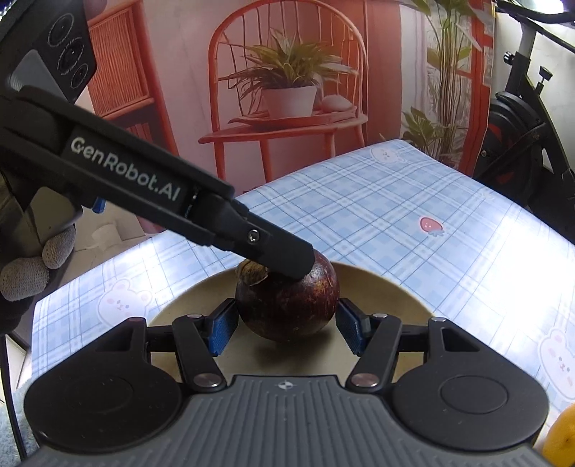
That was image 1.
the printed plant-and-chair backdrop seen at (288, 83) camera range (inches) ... 23.8
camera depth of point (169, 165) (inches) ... 2.5
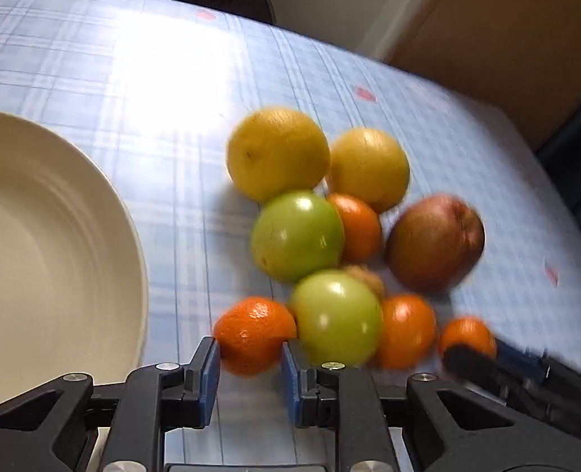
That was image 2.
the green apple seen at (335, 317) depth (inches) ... 6.7
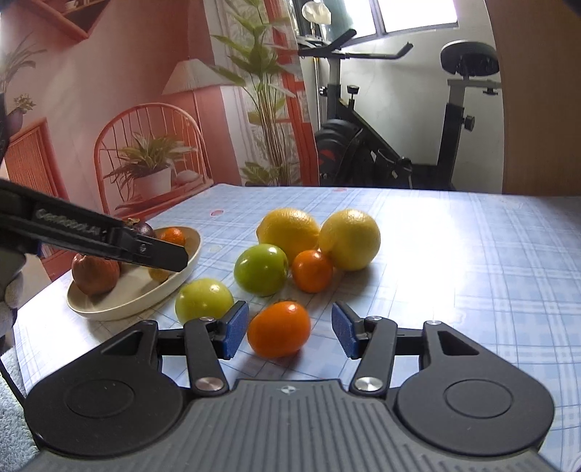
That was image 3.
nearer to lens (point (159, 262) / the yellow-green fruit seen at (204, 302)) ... point (159, 262)
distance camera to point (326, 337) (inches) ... 7.3
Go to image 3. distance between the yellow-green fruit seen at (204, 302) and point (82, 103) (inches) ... 36.4
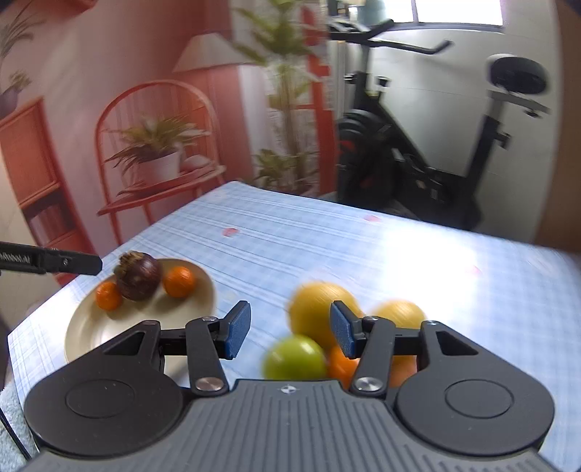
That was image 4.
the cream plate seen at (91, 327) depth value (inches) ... 9.9
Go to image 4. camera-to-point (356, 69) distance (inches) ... 38.6
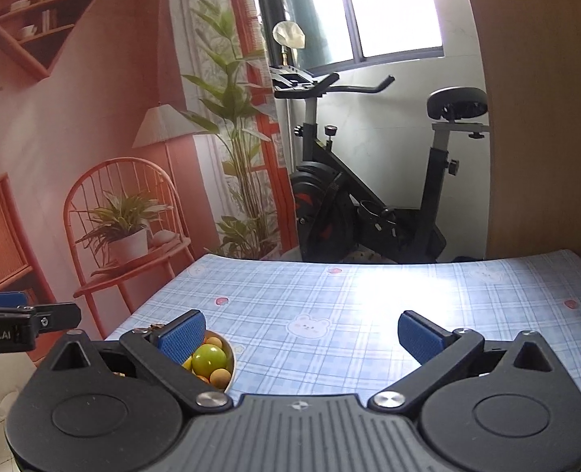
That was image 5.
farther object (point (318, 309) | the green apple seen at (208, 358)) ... point (318, 309)
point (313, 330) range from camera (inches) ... 17.3
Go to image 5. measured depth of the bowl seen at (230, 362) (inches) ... 14.8
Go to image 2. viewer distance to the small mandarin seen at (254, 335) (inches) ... 5.7
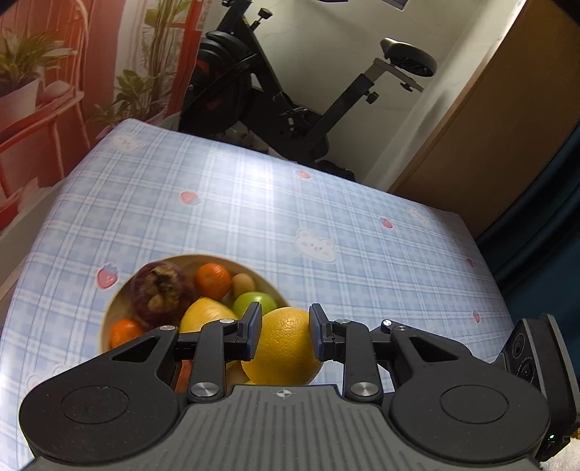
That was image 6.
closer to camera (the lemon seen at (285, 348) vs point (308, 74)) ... lemon seen at (285, 348)
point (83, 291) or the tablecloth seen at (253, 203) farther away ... tablecloth seen at (253, 203)
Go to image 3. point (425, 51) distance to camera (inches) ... 35.4
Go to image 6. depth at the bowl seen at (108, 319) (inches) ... 7.3
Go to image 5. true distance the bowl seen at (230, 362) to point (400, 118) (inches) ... 50.2
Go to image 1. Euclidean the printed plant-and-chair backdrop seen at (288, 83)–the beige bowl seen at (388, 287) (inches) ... 24.5
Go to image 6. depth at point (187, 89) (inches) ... 40.1
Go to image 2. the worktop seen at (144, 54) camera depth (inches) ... 11.5
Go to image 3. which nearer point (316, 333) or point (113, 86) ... point (316, 333)
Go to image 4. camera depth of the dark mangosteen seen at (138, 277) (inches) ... 10.7
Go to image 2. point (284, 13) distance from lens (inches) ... 47.4
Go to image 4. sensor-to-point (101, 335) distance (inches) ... 9.8
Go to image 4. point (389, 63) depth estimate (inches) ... 43.3
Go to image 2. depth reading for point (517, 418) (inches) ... 2.9
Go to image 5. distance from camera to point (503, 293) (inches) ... 15.8
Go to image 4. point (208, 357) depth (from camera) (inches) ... 2.7
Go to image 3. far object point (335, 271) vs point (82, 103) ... point (82, 103)
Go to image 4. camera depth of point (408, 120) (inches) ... 46.3
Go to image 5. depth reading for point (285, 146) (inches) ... 54.2
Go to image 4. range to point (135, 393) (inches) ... 1.9
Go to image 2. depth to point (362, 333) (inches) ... 6.9
